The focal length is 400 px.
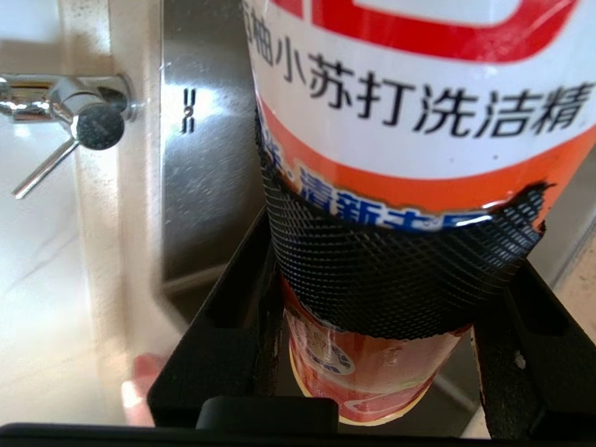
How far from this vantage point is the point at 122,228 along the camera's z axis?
58.5 cm

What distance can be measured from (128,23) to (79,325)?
1.457 ft

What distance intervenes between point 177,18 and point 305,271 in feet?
1.31

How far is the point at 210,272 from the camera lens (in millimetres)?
593

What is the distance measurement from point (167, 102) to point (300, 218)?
1.346ft

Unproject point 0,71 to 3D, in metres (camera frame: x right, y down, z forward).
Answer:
(-0.289, -0.148, 0.422)

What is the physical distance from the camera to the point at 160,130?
45.3 centimetres

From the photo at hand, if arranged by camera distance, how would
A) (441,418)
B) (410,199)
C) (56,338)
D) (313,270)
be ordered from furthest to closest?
(56,338) > (441,418) > (313,270) > (410,199)

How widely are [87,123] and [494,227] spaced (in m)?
0.39

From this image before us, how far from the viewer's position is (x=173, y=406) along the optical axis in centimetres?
7.3

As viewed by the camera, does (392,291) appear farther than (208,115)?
No

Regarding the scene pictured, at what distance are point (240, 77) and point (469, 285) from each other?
1.468ft

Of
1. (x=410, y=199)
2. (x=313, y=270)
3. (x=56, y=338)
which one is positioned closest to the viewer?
(x=410, y=199)

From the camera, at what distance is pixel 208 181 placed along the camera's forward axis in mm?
520

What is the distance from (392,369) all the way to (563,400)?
4.0cm

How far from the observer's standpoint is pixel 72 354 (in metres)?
0.66

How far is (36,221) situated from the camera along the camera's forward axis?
525 mm

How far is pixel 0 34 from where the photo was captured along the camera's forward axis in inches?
16.14

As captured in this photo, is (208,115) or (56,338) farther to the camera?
(56,338)

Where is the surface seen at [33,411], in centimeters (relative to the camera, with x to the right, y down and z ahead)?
(-41.4, 29.6, 66.5)

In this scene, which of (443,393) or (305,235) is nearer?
(305,235)

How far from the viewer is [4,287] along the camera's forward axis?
1.771 ft

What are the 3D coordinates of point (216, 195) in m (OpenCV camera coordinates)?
(-0.105, -0.037, 0.539)
